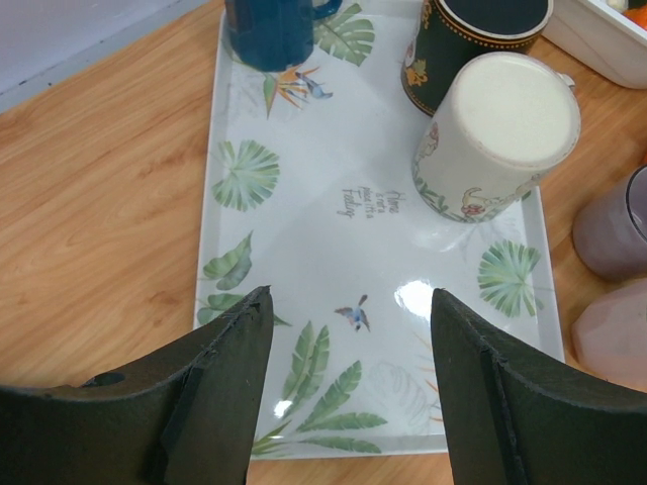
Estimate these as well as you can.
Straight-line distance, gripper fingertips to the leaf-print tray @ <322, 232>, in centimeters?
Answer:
24.6
